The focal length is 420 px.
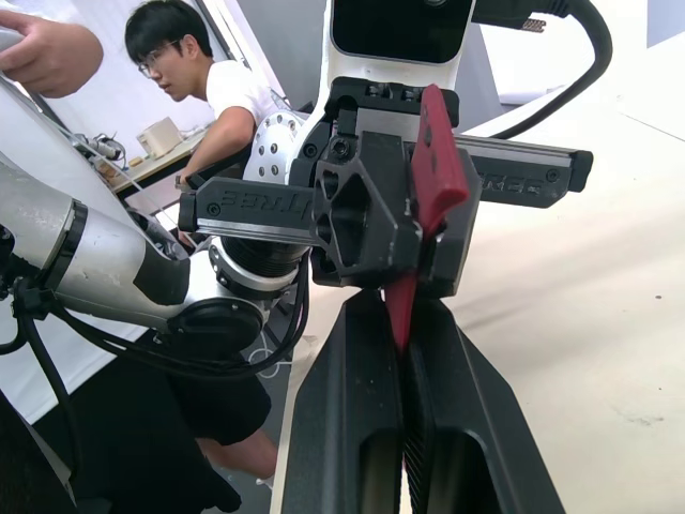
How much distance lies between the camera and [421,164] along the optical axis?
0.071 meters

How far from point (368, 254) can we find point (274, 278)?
221 mm

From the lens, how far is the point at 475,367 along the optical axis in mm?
67

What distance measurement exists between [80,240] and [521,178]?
251 millimetres

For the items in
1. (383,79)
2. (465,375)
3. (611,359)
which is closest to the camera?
(465,375)

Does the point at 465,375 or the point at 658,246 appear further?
the point at 658,246

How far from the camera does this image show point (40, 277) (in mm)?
243

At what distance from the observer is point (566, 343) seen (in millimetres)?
257

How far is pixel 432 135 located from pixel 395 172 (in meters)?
0.011

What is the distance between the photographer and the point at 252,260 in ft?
0.898

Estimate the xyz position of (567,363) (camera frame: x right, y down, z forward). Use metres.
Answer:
(0.133, 0.065, 0.246)

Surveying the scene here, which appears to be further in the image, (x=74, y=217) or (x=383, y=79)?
(x=74, y=217)

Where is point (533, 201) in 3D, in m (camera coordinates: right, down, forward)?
(0.058, -0.015, 0.126)

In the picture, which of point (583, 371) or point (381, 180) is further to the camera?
point (583, 371)

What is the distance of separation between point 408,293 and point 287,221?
0.201ft

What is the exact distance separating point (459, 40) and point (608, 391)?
0.199 metres

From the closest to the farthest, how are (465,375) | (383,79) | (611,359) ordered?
(465,375)
(383,79)
(611,359)

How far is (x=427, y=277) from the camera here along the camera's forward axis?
69mm

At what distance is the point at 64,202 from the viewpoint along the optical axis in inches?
10.19

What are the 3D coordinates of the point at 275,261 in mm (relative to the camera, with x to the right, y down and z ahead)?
(-43, 5, 277)

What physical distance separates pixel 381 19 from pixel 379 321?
0.096 meters

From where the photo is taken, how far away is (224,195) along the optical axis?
0.398ft

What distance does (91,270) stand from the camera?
259 millimetres
